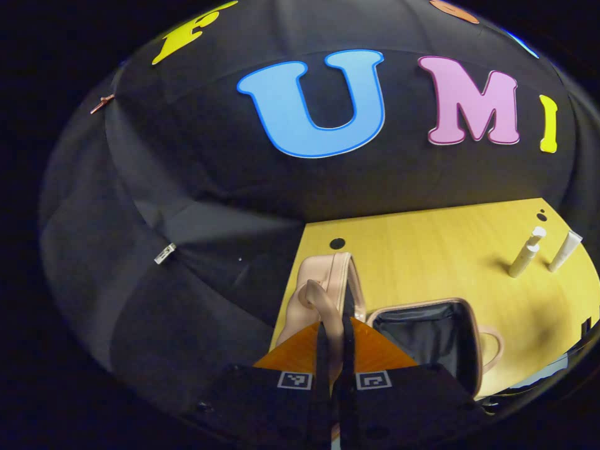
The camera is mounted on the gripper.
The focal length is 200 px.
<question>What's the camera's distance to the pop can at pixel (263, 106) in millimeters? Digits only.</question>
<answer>pop can not found</answer>
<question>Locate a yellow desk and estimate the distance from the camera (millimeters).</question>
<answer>(437, 262), 486 mm</answer>
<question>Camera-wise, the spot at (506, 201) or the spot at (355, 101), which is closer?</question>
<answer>spot at (355, 101)</answer>
